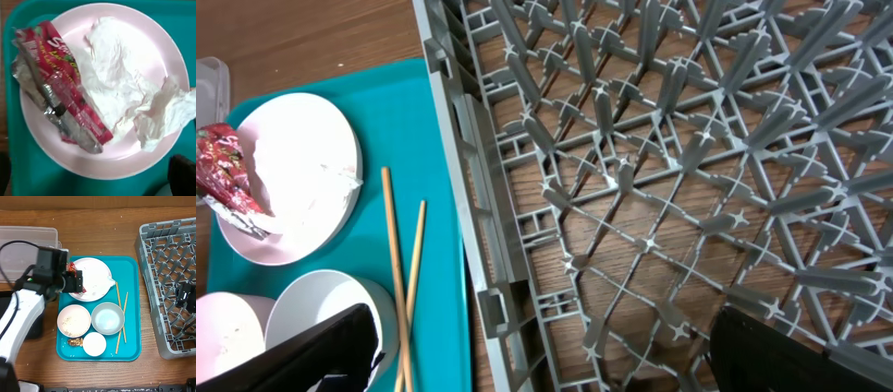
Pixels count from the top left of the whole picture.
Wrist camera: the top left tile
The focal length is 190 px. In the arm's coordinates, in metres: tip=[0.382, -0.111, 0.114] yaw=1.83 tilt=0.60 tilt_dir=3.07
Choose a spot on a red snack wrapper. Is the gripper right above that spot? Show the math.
Red snack wrapper: at (60, 92)
Spot straight below the gripper: (71, 141)
Offset right in the picture ≈ -0.013 m
Offset up in the picture ≈ 0.042 m
Picture right, in the arm's axes = (cos(yaw), sin(yaw)) = (cos(1.83), sin(1.83)) = (-0.256, 0.967)
Picture up, in the arm's axes = (-sin(yaw), cos(yaw)) = (-0.967, -0.256)
Move = offset right * picture right + offset up * picture up = -0.013 * (-0.256, 0.967) + 0.042 * (-0.967, -0.256) = (-0.037, -0.023) m
New position = tip + move = (0.382, -0.111) + (-0.037, -0.023) = (0.345, -0.134) m
Length of the move = sqrt((-0.037)^2 + (-0.023)^2) = 0.044 m
Lined up (within 0.02 m)? 0.044 >= 0.02, so no
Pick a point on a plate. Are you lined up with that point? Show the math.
Plate: at (158, 44)
Spot straight below the gripper: (71, 141)
Offset right in the picture ≈ 0.102 m
Offset up in the picture ≈ 0.106 m
Picture right, in the arm's axes = (cos(yaw), sin(yaw)) = (cos(1.83), sin(1.83)) = (-0.256, 0.967)
Picture up, in the arm's axes = (-sin(yaw), cos(yaw)) = (-0.967, -0.256)
Move = offset right * picture right + offset up * picture up = 0.102 * (-0.256, 0.967) + 0.106 * (-0.967, -0.256) = (-0.129, 0.071) m
New position = tip + move = (0.382, -0.111) + (-0.129, 0.071) = (0.253, -0.040) m
Length of the move = sqrt((-0.129)^2 + 0.071^2) = 0.147 m
Lined up (within 0.02 m)? 0.147 >= 0.02, so no
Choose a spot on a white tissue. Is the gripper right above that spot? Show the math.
White tissue: at (129, 95)
Spot straight below the gripper: (71, 141)
Offset right in the picture ≈ 0.069 m
Offset up in the picture ≈ 0.047 m
Picture right, in the arm's axes = (cos(yaw), sin(yaw)) = (cos(1.83), sin(1.83)) = (-0.256, 0.967)
Picture up, in the arm's axes = (-sin(yaw), cos(yaw)) = (-0.967, -0.256)
Move = offset right * picture right + offset up * picture up = 0.069 * (-0.256, 0.967) + 0.047 * (-0.967, -0.256) = (-0.063, 0.055) m
New position = tip + move = (0.382, -0.111) + (-0.063, 0.055) = (0.319, -0.056) m
Length of the move = sqrt((-0.063)^2 + 0.055^2) = 0.084 m
Lined up (within 0.02 m)? 0.084 >= 0.02, so no
